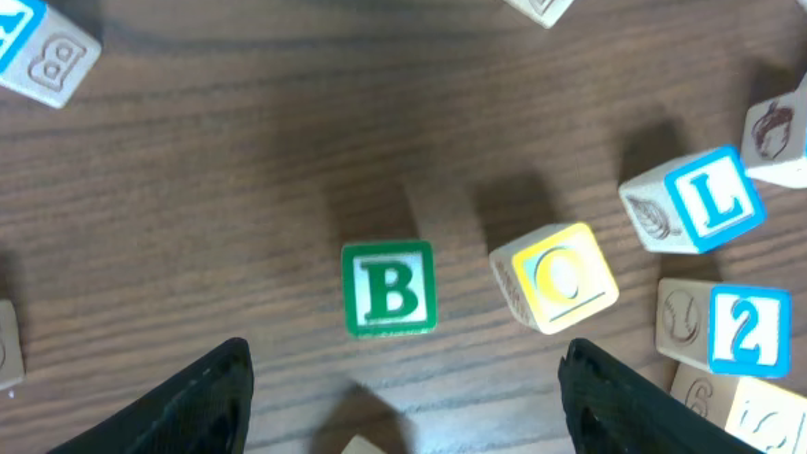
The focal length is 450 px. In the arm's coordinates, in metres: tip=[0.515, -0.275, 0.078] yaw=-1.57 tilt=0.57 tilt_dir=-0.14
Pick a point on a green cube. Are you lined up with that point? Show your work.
Green cube: at (389, 280)
Where the gripper would land: (386, 329)
Error right in the picture ≈ 0.001 m
Error up in the picture ≈ 0.016 m
Picture right, in the arm's axes = (cos(yaw), sin(yaw)) = (cos(-1.57), sin(-1.57)) = (0.001, -1.000)
Picture up, in the arm's axes = (-sin(yaw), cos(yaw)) = (1.000, 0.001)
Move = error right × picture right + error up × picture up = 0.001 × (0.001, -1.000) + 0.016 × (1.000, 0.001) = (0.016, -0.001) m
Goal = tip + move = (0.515, -0.275) + (0.016, -0.001) = (0.531, -0.276) m
Distance to move = √(0.016² + (-0.001)²) = 0.016 m
Lined up (within 0.02 m)? 0.016 < 0.02, so yes
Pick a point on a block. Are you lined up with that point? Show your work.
Block: at (693, 205)
Where the gripper would land: (386, 329)
Error right in the picture ≈ 0.107 m
Error up in the picture ≈ 0.043 m
Picture right, in the arm's axes = (cos(yaw), sin(yaw)) = (cos(-1.57), sin(-1.57)) = (0.001, -1.000)
Picture up, in the arm's axes = (-sin(yaw), cos(yaw)) = (1.000, 0.001)
Move = error right × picture right + error up × picture up = 0.107 × (0.001, -1.000) + 0.043 × (1.000, 0.001) = (0.043, -0.107) m
Goal = tip + move = (0.515, -0.275) + (0.043, -0.107) = (0.558, -0.382) m
Distance to move = √(0.043² + (-0.107)²) = 0.115 m
Lined up (within 0.02 m)? 0.115 ≥ 0.02, so no
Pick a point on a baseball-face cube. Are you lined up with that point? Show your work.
Baseball-face cube: at (766, 414)
Where the gripper would land: (386, 329)
Error right in the picture ≈ 0.129 m
Error up in the picture ≈ -0.028 m
Picture right, in the arm's axes = (cos(yaw), sin(yaw)) = (cos(-1.57), sin(-1.57)) = (0.001, -1.000)
Picture up, in the arm's axes = (-sin(yaw), cos(yaw)) = (1.000, 0.001)
Move = error right × picture right + error up × picture up = 0.129 × (0.001, -1.000) + (-0.028) × (1.000, 0.001) = (-0.028, -0.129) m
Goal = tip + move = (0.515, -0.275) + (-0.028, -0.129) = (0.487, -0.404) m
Distance to move = √((-0.028)² + (-0.129)²) = 0.132 m
Lined up (within 0.02 m)? 0.132 ≥ 0.02, so no
